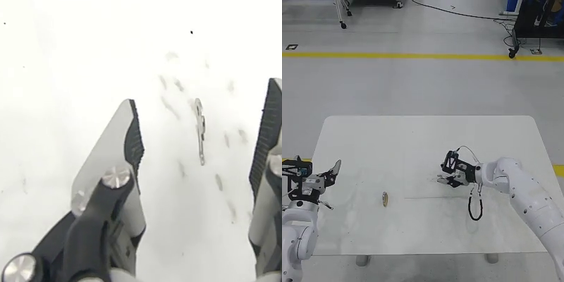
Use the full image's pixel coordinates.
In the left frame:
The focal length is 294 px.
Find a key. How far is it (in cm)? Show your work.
Location: (200, 129)
Edge pixels: (198, 98), (204, 164)
Size in pixels = sqrt((204 - 198)^2 + (164 - 98)^2) = 66 px
Real size ≈ 3.8 cm
Depth = focal length * real size / size in pixels = 294 * 3.8 / 66 = 16.9 cm
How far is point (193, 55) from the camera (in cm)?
17.8
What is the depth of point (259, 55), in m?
0.177
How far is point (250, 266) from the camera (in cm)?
14.8
